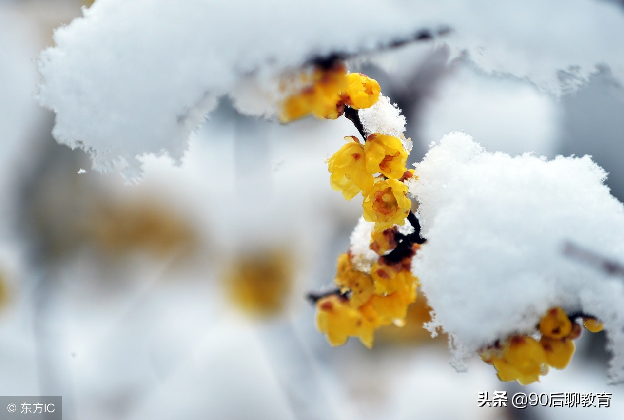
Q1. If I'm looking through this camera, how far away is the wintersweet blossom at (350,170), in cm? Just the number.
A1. 15.6

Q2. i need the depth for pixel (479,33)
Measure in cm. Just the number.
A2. 11.9

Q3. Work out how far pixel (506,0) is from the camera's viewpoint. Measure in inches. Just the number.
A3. 4.7

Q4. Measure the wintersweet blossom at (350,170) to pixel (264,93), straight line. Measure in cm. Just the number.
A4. 4.7

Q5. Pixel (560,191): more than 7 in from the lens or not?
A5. no

